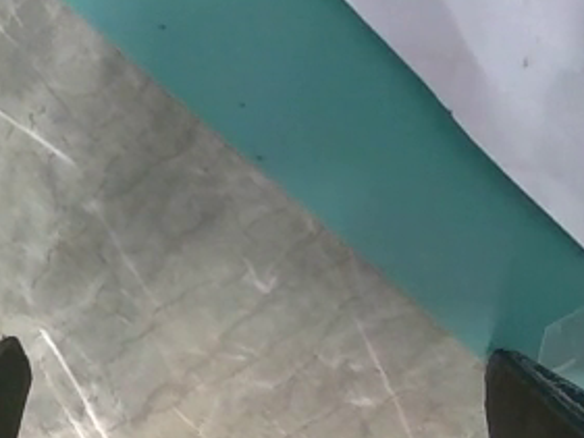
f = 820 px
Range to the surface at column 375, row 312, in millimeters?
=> around 149 mm
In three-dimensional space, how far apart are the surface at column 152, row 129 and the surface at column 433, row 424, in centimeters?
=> around 8.1 cm
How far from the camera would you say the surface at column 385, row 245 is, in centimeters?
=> around 14.1 cm
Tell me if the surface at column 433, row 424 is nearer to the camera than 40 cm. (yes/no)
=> yes
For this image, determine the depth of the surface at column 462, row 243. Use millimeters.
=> around 138 mm
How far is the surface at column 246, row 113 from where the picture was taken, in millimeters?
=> around 131 mm
